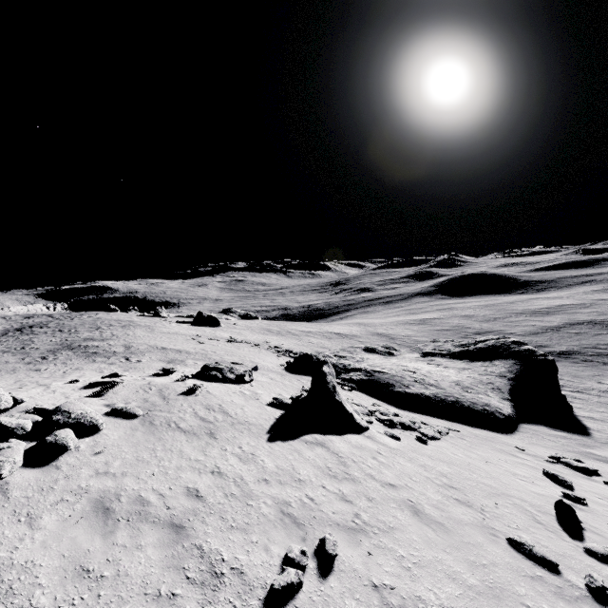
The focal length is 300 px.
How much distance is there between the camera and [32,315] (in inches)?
2581

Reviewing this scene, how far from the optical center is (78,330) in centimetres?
4184

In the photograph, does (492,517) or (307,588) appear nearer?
(307,588)

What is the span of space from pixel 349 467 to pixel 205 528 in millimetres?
5371

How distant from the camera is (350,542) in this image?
7.49 m

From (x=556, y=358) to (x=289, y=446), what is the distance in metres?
48.3

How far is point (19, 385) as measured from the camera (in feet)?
52.4

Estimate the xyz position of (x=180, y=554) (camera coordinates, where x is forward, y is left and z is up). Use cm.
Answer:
(627, 256, -516)

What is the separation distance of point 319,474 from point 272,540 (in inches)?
124

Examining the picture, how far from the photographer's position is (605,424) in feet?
80.2

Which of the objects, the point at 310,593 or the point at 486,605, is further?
the point at 486,605

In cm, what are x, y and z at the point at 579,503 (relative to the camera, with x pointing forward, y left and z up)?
(1177, -1065, -774)

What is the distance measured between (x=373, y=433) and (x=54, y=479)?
40.0ft

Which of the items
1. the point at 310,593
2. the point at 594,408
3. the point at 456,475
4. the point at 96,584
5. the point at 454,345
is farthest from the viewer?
the point at 454,345

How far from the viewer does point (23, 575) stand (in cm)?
524

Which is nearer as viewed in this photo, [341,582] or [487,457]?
[341,582]

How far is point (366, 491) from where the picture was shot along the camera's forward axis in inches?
377

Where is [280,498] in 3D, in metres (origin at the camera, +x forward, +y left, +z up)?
(8.55, 0.65, -5.47)

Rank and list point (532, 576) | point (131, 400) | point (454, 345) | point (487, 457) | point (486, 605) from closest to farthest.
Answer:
1. point (486, 605)
2. point (532, 576)
3. point (131, 400)
4. point (487, 457)
5. point (454, 345)

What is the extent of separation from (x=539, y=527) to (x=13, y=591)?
43.3ft

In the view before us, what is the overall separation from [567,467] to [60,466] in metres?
22.0

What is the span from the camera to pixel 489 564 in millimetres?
7617

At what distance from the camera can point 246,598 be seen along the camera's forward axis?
18.7 ft
